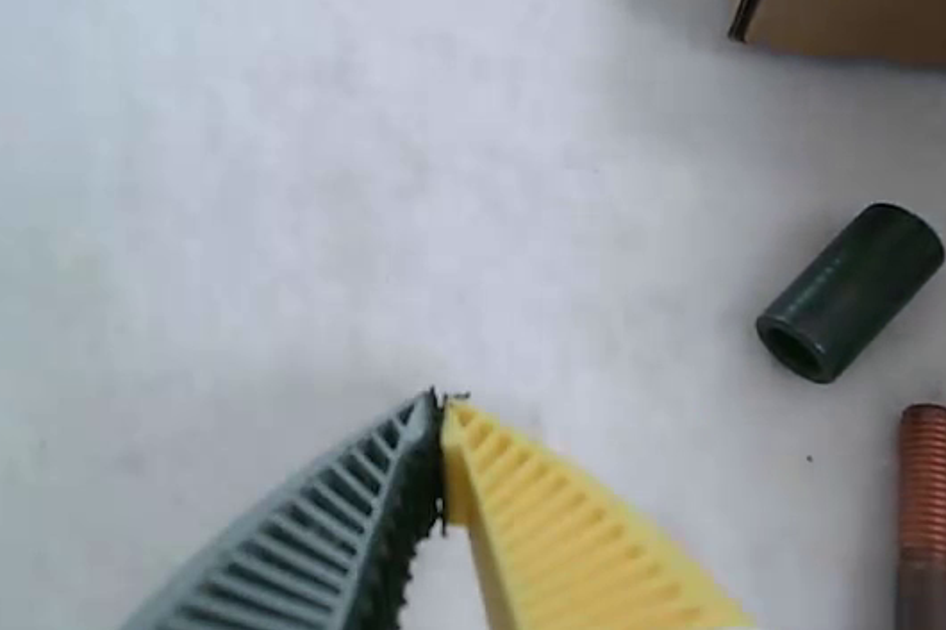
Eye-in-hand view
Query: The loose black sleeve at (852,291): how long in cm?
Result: I make the loose black sleeve at (852,291) about 3.7 cm.
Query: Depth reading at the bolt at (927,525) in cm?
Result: 14.2 cm, roughly.
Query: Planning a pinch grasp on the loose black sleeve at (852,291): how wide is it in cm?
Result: Best guess: 1.7 cm.
